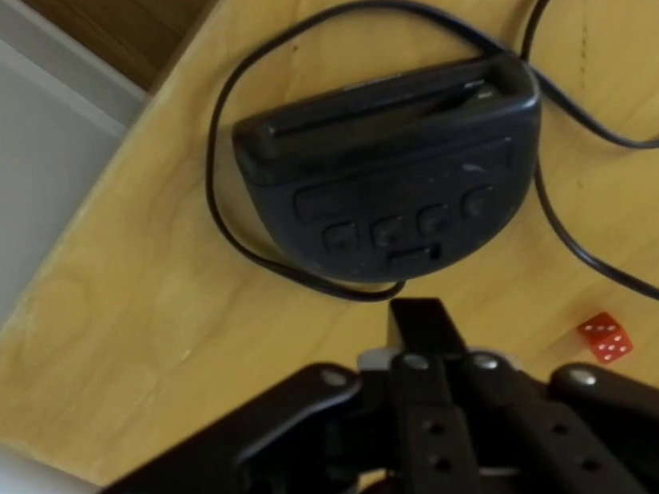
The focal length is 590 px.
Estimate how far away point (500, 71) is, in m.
0.191
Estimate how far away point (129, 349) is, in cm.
25.4
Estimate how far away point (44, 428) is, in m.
0.272
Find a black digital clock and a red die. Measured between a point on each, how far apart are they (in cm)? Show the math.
Black digital clock: pixel (388, 165), depth ≈ 18.1 cm
Red die: pixel (606, 337), depth ≈ 25.8 cm
Difference in the image plane ≈ 12.3 cm
Depth difference = 25.8 - 18.1 = 7.7 cm
Total distance = √(difference in the image plane² + depth difference²) = √(12.3² + 7.7²) = 14.5 cm
